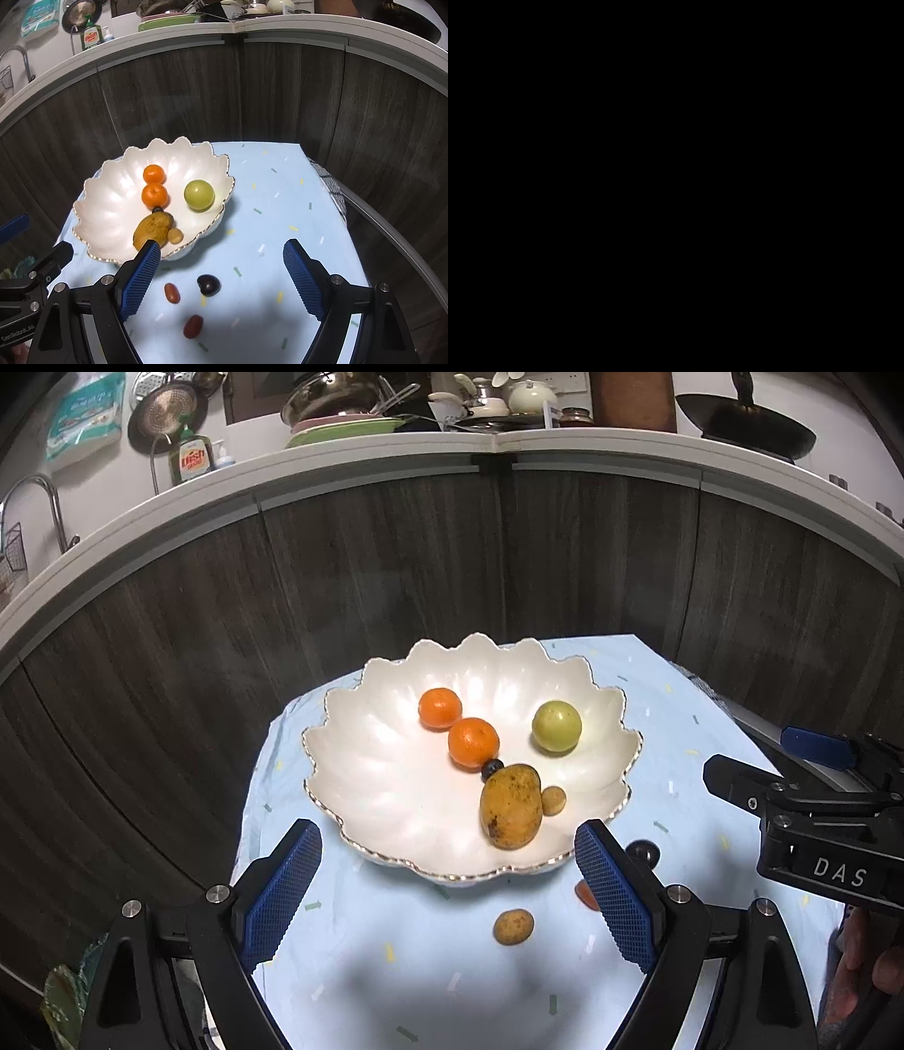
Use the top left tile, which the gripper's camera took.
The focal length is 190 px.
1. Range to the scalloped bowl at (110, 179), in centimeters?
33.6 cm
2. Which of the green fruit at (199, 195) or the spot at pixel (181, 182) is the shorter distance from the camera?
the green fruit at (199, 195)
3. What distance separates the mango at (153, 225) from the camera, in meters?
0.247 m
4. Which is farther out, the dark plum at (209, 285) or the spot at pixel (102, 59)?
the spot at pixel (102, 59)
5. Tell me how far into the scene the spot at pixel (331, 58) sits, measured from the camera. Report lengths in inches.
10.8 in
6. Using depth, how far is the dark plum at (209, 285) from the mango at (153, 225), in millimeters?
115 mm
